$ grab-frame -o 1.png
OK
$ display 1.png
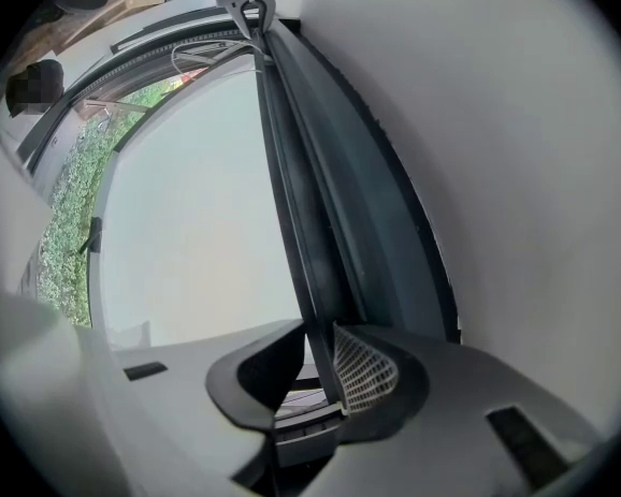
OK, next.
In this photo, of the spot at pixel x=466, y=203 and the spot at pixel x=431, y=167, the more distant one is the spot at pixel x=431, y=167.
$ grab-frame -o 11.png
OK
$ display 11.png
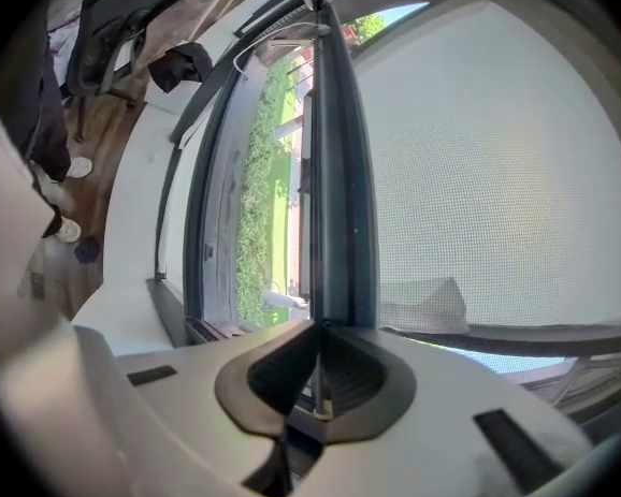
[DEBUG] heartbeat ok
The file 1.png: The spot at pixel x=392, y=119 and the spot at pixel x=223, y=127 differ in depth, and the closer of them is the spot at pixel x=392, y=119.
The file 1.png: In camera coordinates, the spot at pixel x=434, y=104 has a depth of 9.6 cm.
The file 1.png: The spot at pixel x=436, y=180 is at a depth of 12.8 cm.
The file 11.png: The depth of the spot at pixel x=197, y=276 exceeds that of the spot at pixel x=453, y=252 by 5.1 cm.
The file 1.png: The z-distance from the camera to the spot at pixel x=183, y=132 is 31.7 cm.
